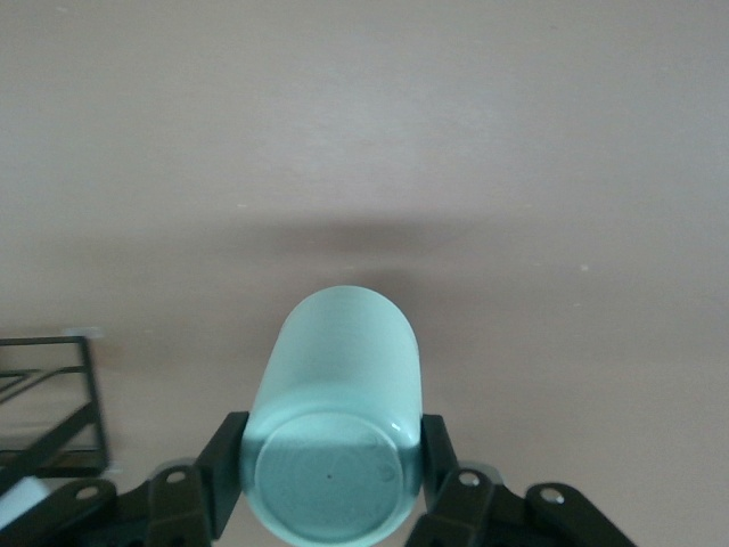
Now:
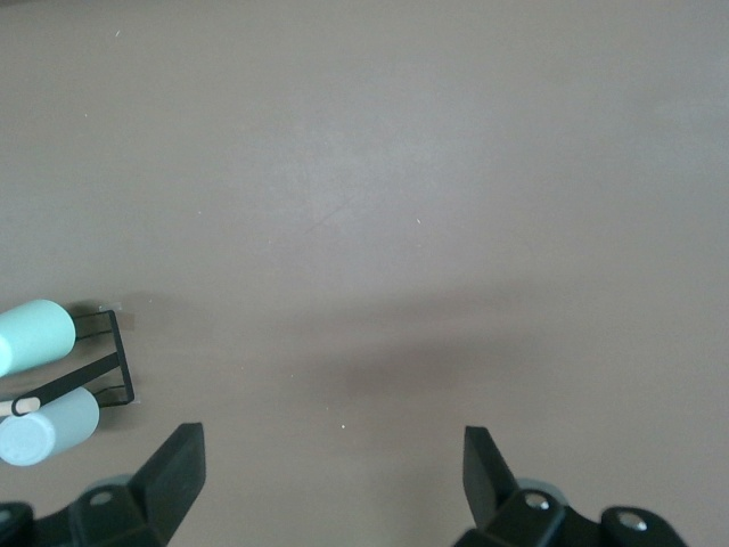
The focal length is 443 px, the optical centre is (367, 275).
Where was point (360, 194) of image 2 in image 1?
[506, 213]
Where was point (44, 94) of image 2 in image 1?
out of view
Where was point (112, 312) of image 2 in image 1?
[84, 340]
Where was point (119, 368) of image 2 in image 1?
[90, 423]
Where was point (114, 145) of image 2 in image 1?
[109, 71]
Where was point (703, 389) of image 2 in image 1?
out of view
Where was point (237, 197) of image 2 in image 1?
[308, 190]
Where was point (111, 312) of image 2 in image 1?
[82, 340]
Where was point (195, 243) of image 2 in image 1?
[229, 253]
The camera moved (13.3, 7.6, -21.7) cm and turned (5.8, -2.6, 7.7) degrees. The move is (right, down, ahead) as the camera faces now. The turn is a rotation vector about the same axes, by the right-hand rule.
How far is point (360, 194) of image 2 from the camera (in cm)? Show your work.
Same point in image 1: (506, 213)
Lens distortion: small
Corrected for the turn = (506, 213) rotated by (-5.8, 2.6, -7.7) degrees = (520, 238)
Shift in x = 520 − 360 = 160 px
Pixels from centre = 520 − 367 = 153 px
Depth = (focal length × move right − pixels from centre × move ahead) ÷ shift = (443 × 13.3 − 153 × (-21.7)) ÷ 160 = (5891.9 − (-3320.1)) ÷ 160 = 9212 ÷ 160 = 57.6 cm
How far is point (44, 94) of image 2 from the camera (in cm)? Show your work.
Same point in image 1: out of view, so can't triangulate
Depth ≈ 56.9 cm
